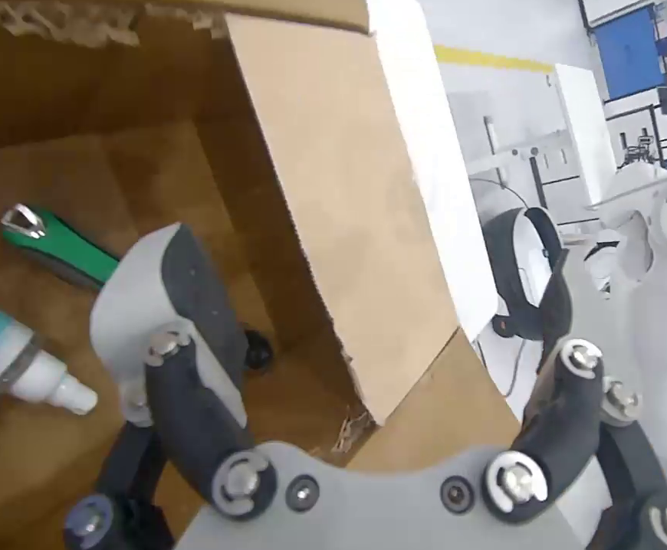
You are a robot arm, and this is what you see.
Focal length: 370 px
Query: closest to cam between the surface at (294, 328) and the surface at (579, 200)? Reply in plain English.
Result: The surface at (294, 328) is the nearer one.
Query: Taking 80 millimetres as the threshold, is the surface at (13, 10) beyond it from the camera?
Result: Yes
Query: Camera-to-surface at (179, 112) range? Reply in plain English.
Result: Close to 287 millimetres.
